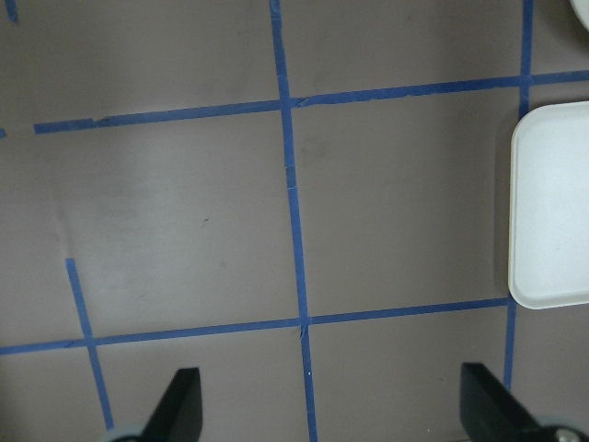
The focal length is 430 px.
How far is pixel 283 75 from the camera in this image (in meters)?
0.42

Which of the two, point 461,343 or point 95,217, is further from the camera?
point 461,343

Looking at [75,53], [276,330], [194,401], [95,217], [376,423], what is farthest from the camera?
[376,423]

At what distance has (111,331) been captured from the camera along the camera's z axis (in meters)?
0.49

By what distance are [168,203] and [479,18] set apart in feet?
1.17

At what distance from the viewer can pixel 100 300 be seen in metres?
0.48

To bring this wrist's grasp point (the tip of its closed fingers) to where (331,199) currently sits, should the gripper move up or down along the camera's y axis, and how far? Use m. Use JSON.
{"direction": "up", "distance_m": 0.080}

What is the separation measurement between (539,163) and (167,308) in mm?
429

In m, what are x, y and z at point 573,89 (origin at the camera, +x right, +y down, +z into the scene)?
(0.277, -0.131, 0.425)

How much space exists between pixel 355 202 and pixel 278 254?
0.331 feet

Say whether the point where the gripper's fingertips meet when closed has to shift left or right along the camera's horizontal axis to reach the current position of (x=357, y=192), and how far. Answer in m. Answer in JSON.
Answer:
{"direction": "right", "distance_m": 0.052}

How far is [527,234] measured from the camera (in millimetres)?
464

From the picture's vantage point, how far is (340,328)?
0.49m

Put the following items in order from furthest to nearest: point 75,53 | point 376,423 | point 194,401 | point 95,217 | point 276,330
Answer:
1. point 376,423
2. point 276,330
3. point 95,217
4. point 75,53
5. point 194,401

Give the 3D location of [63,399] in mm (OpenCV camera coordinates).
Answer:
(-279, 214, 511)

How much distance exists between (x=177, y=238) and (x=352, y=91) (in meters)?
0.24

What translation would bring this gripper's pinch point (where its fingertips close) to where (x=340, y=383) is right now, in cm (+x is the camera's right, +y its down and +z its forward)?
(4.2, 13.7, 35.2)

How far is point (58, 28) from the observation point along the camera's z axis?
40.1cm

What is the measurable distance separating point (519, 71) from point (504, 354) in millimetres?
319

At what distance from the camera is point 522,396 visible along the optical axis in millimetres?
523

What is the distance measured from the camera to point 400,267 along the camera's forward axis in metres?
0.47

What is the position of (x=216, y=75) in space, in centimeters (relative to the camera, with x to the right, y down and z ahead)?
(-7.7, -14.1, 41.5)

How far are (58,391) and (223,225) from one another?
291 mm

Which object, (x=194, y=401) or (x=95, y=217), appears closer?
(x=194, y=401)

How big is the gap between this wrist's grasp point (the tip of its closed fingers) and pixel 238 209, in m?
0.31

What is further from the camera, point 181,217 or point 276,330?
point 276,330

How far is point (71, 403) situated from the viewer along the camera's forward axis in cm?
51.2
